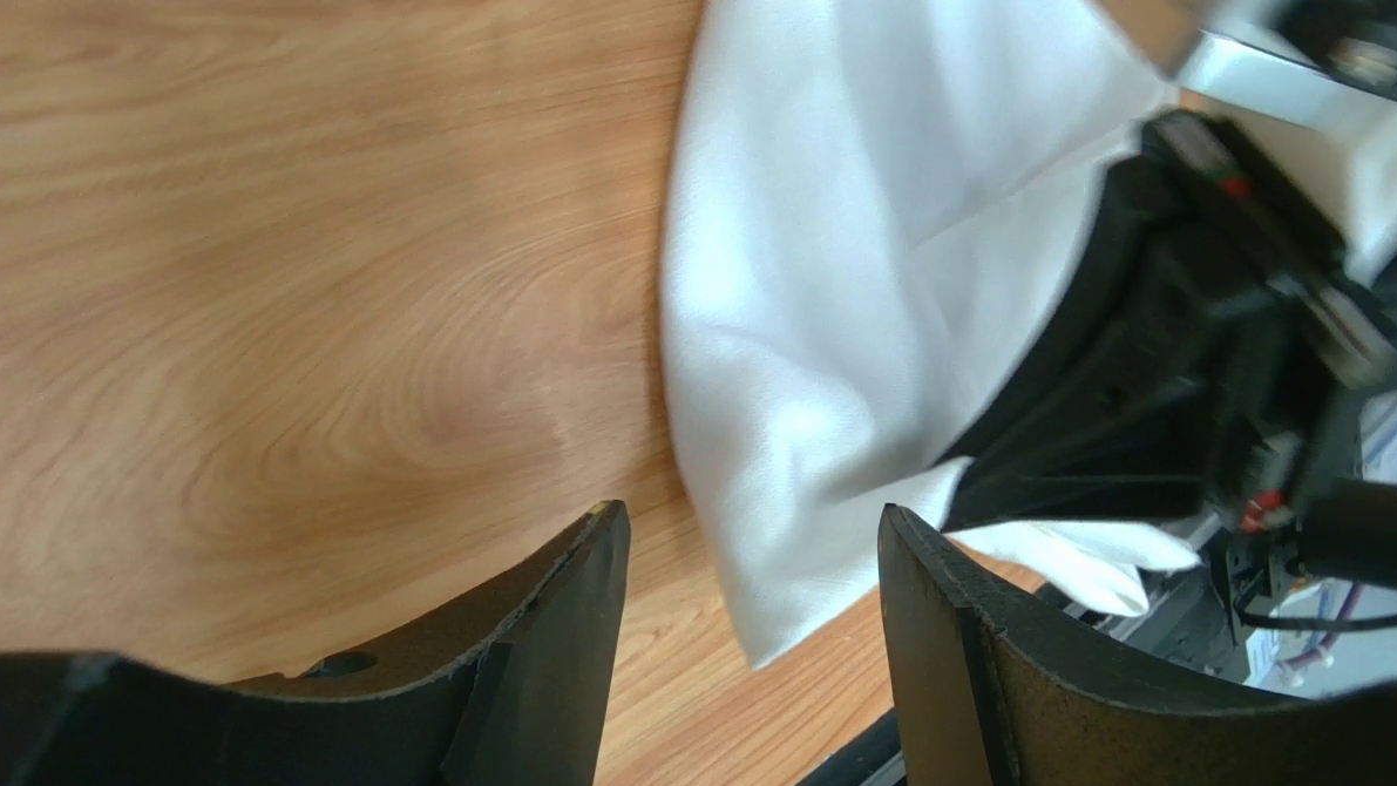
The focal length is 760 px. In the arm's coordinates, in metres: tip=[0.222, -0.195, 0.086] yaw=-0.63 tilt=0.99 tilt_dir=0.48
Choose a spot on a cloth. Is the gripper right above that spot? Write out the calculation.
Cloth: at (904, 127)
Where the gripper would land: (598, 488)
Error right in the image: about 0.110 m
Error up in the image: about 0.122 m
Image right, in the arm's axes = (cos(yaw), sin(yaw)) = (cos(-0.63), sin(-0.63)) = (0.808, -0.589)
Image up, in the arm's axes = (-sin(yaw), cos(yaw)) = (0.589, 0.808)
Move = error right * image right + error up * image up = 0.110 * (0.808, -0.589) + 0.122 * (0.589, 0.808) = (0.161, 0.034) m
New position = tip + move = (0.222, -0.195) + (0.161, 0.034) = (0.383, -0.161) m
Length of the move = sqrt(0.161^2 + 0.034^2) = 0.165 m
Lined up (within 0.02 m)? 0.165 >= 0.02, so no
